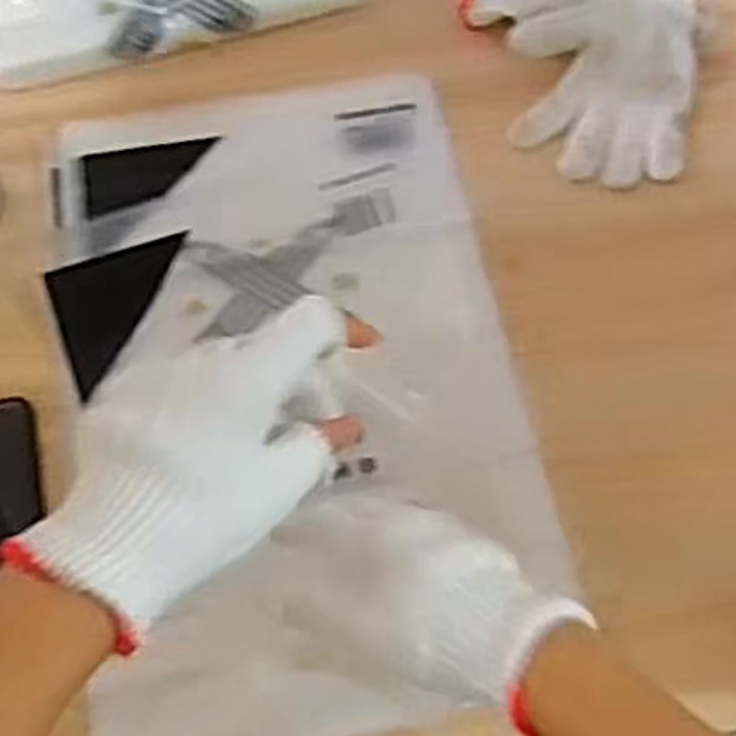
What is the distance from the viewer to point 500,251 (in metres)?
0.779

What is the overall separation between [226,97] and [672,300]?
37.8 cm

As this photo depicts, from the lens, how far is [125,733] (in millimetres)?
615

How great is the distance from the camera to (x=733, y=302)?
728mm

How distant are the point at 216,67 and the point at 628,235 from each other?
351mm

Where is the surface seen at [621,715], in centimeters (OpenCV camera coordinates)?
(9.5, 13.0, 41.5)

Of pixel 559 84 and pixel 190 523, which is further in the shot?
pixel 559 84

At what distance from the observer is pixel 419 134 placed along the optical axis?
809 millimetres

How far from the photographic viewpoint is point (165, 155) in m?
0.833

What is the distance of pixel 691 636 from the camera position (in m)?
0.665

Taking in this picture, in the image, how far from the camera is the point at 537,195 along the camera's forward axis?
80.0 centimetres

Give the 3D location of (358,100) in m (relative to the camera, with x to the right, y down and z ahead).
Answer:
(-0.007, -0.208, 0.836)

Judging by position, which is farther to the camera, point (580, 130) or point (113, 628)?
point (580, 130)

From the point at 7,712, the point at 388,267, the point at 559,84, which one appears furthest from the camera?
the point at 559,84

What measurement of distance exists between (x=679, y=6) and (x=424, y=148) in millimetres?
249

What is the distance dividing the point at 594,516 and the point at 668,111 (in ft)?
1.072

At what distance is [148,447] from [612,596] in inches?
14.98

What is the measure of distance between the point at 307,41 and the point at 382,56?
0.211ft

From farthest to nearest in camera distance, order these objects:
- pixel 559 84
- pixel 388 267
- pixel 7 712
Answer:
pixel 559 84
pixel 388 267
pixel 7 712

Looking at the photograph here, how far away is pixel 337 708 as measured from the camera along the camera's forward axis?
1.996 feet

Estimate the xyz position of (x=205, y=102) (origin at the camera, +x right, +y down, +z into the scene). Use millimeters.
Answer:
(-128, -210, 850)

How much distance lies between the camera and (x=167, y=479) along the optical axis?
0.397m

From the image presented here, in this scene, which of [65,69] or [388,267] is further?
[65,69]
